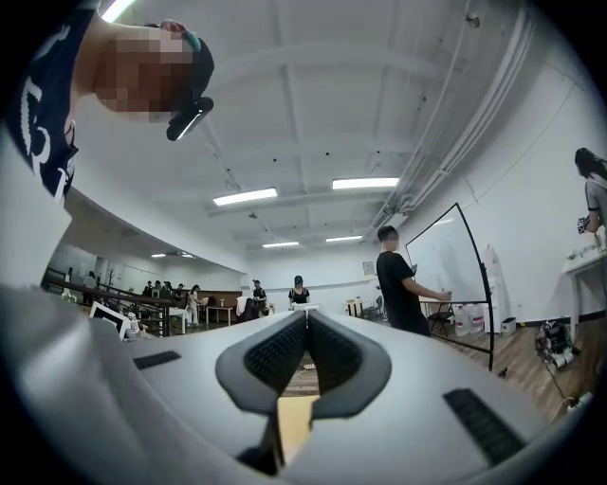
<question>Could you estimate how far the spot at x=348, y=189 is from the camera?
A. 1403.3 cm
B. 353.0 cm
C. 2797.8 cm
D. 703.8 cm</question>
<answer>B</answer>
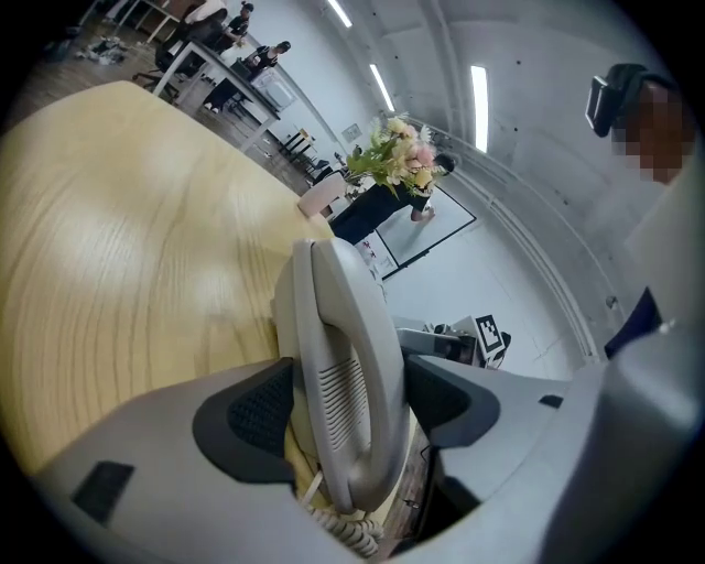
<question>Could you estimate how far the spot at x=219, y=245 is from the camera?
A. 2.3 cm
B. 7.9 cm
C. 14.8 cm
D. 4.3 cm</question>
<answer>C</answer>
